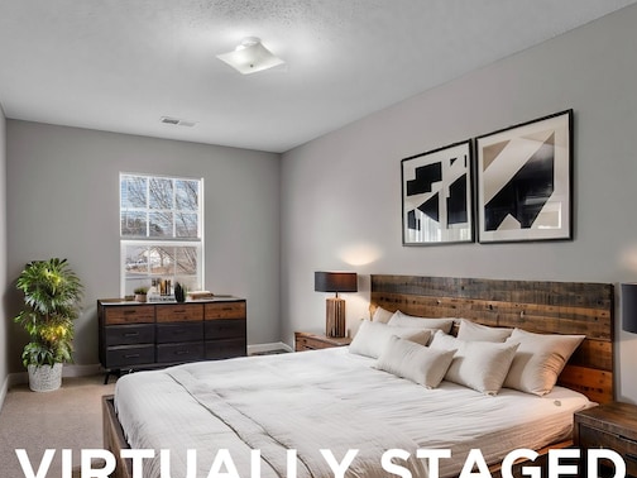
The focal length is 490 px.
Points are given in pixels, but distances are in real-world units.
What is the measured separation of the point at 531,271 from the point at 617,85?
4.12ft

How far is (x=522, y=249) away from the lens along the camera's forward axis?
3449 mm

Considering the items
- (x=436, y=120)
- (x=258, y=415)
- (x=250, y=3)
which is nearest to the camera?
(x=258, y=415)

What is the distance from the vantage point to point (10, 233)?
5.18m

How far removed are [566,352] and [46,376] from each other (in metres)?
4.65

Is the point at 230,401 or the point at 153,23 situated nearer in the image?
the point at 230,401

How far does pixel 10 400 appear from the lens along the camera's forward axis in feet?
14.7

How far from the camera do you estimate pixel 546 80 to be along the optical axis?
3.33 m

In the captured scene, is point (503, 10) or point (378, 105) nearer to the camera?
point (503, 10)

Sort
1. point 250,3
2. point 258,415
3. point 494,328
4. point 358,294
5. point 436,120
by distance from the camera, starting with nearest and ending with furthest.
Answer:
1. point 258,415
2. point 250,3
3. point 494,328
4. point 436,120
5. point 358,294

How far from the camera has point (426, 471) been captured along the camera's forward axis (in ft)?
6.69

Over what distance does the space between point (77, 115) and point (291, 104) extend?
2.25 metres

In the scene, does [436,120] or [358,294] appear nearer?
[436,120]

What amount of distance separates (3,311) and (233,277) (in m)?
2.61

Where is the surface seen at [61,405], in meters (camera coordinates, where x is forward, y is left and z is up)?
(4.34, 2.32, -1.50)

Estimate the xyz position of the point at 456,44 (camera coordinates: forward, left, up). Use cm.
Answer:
(341, -95, 133)

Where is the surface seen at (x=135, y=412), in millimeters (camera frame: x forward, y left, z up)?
(2488, 947, -903)

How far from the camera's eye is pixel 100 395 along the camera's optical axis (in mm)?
4671

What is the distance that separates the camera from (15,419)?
156 inches

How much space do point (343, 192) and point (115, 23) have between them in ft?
9.56

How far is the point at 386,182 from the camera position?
477 centimetres

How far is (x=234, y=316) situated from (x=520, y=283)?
337cm

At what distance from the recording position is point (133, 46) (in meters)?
3.43
